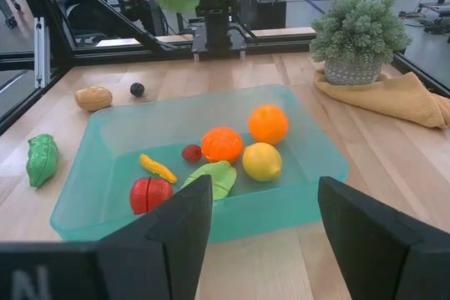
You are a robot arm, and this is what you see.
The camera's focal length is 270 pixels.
Q: Seen from the camera, does reaching the small red berry at (191,154) from its right put the hand between the lemon at (261,157) and the small red berry at (191,154)?
[A] yes
[B] no
A: [A] yes
Q: If the gripper must move toward the small red berry at (191,154), should it shift right or left in the camera image?
[A] left
[B] right
A: [A] left
